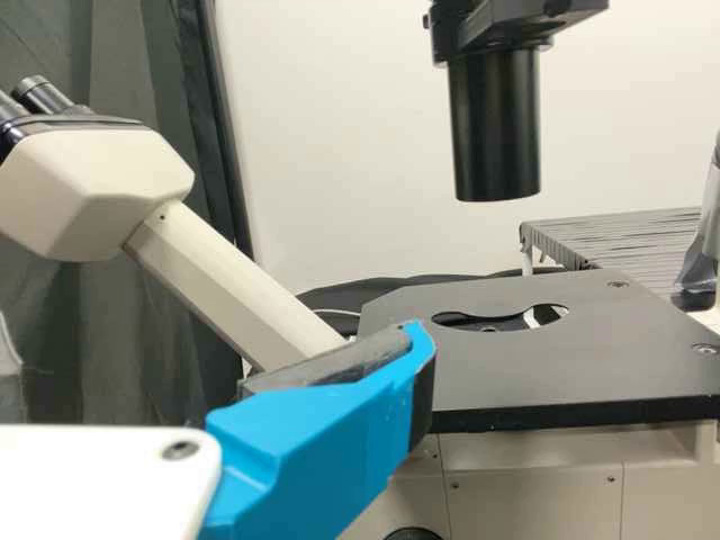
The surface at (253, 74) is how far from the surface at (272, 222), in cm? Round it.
27
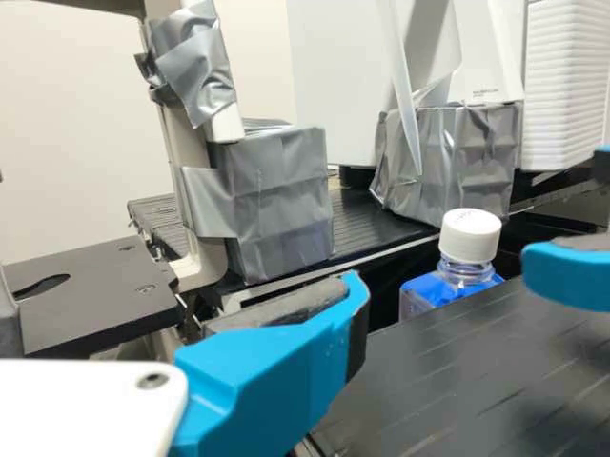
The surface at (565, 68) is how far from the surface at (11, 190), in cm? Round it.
90
